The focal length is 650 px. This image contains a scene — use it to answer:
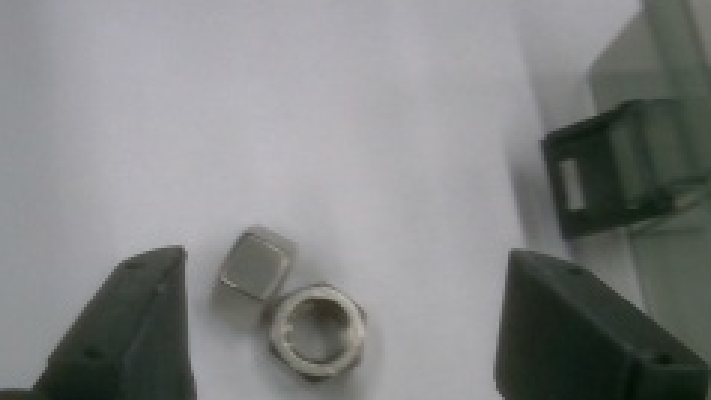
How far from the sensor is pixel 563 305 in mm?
84

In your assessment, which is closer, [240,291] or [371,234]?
[240,291]

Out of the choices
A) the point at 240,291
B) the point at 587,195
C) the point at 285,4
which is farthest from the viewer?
the point at 285,4

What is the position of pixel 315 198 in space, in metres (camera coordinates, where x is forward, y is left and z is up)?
(0.164, 0.011, 0.000)

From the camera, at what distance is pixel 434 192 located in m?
0.171

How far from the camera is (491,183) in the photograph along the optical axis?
0.174m

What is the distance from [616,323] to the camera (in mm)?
77

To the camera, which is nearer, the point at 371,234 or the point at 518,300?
the point at 518,300

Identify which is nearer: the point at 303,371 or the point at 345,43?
the point at 303,371

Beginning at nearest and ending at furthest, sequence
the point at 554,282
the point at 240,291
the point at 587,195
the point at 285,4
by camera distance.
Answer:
the point at 554,282 < the point at 240,291 < the point at 587,195 < the point at 285,4

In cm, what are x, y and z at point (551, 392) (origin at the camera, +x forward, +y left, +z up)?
(8.6, -2.5, -2.5)

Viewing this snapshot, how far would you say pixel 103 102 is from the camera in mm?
163

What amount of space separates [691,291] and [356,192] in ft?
0.256

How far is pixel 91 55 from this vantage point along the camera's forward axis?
16.7 centimetres

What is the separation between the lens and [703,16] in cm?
17.1

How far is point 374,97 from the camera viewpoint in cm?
17.7

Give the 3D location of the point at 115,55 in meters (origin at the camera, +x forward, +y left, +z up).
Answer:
(0.168, 0.063, 0.038)

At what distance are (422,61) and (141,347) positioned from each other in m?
0.130

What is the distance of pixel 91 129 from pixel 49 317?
0.159ft

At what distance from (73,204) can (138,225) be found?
0.056ft

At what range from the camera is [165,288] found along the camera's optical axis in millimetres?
88

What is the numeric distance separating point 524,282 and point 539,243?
8.1cm

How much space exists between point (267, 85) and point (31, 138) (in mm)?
62
